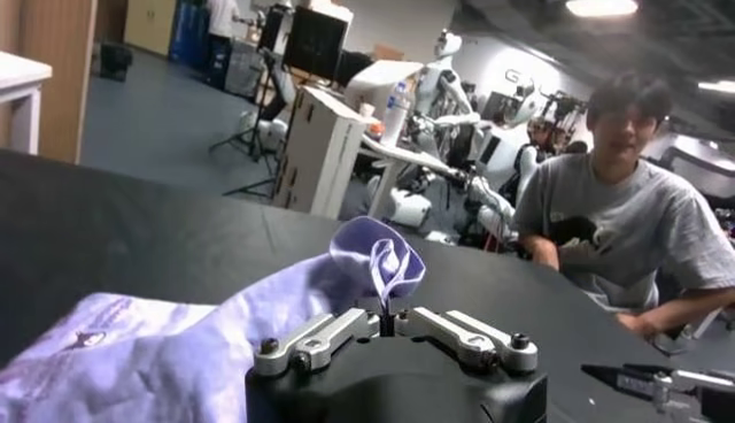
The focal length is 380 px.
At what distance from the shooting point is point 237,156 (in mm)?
3360

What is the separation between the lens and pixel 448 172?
5.513 feet

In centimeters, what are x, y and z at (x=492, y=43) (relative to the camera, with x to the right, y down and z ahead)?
(216.8, -296.4, 657.2)

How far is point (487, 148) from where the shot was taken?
6.870ft

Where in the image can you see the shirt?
[378,260]

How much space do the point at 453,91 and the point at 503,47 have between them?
472.8cm

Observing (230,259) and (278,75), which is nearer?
(230,259)

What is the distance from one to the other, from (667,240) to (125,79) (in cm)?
522.0

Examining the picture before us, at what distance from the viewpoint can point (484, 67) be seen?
22.017 ft

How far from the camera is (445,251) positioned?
2.376 ft

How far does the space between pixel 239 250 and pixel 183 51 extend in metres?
7.783

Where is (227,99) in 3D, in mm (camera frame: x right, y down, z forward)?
(-2024, -1635, 5433)

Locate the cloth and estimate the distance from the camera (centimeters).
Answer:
(86, 340), 26.6 centimeters

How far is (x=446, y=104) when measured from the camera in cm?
292.4

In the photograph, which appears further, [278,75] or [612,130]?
[278,75]

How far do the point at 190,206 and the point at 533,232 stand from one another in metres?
1.156

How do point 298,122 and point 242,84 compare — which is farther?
point 242,84

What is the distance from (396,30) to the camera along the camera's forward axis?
653.3 centimetres

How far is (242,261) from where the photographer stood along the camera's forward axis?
457 mm
